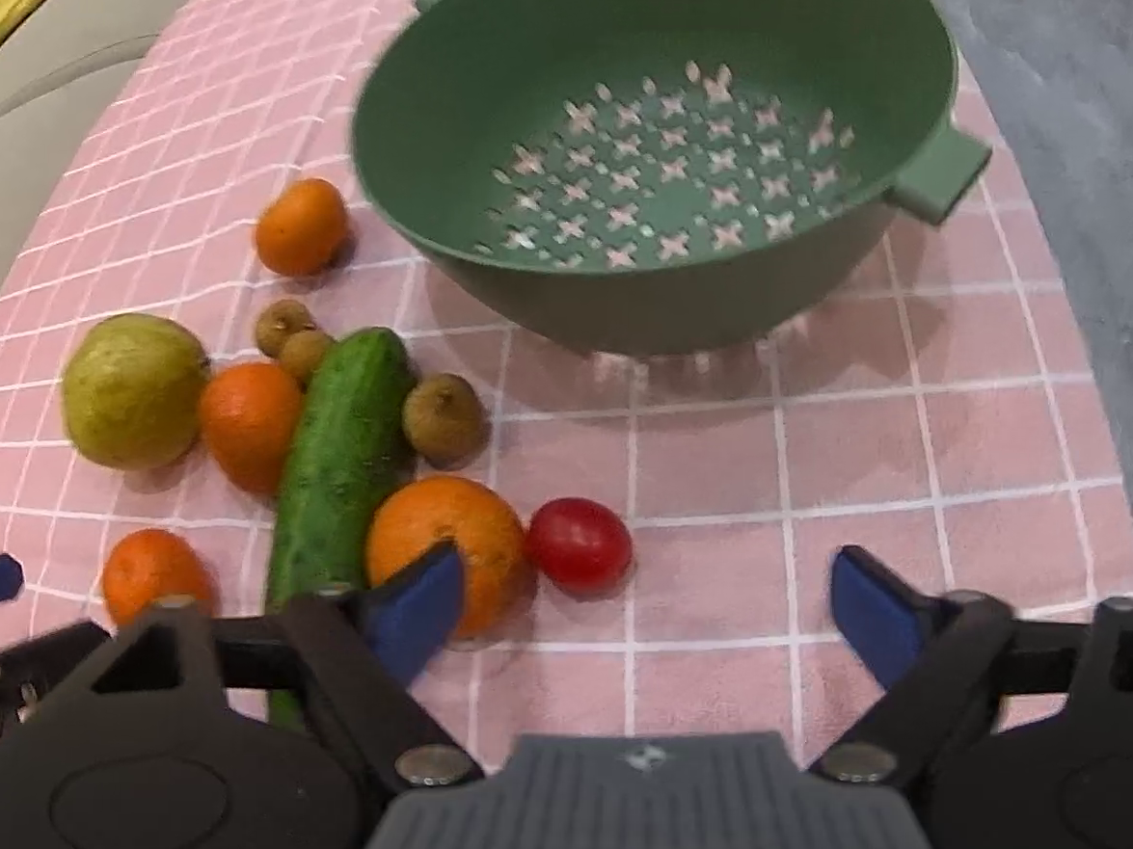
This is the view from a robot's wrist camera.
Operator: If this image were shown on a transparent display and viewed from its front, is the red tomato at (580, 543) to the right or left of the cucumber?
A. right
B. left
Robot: A
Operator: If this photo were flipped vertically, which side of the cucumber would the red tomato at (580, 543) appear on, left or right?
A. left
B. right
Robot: B
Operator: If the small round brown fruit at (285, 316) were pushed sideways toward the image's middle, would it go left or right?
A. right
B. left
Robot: A
